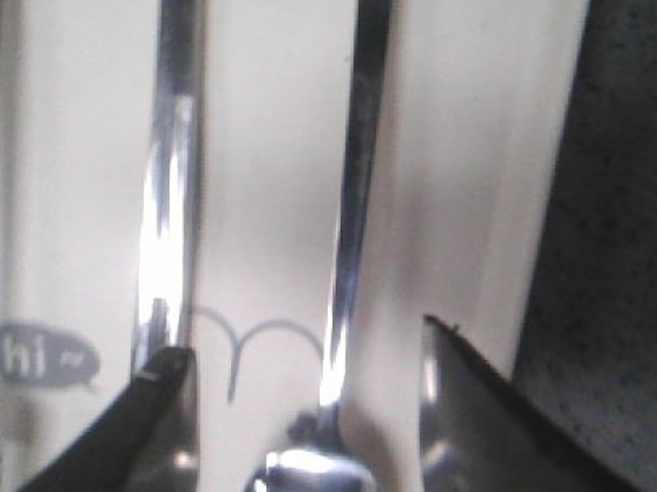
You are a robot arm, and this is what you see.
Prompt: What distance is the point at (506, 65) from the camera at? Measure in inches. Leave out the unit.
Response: 6.5

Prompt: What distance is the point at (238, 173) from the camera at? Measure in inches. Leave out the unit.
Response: 7.1

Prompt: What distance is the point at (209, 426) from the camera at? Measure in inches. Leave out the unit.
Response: 7.8

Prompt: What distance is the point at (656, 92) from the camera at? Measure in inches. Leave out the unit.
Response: 6.5

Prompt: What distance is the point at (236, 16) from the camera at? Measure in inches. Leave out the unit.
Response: 6.8

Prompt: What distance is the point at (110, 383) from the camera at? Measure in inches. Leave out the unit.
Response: 7.8

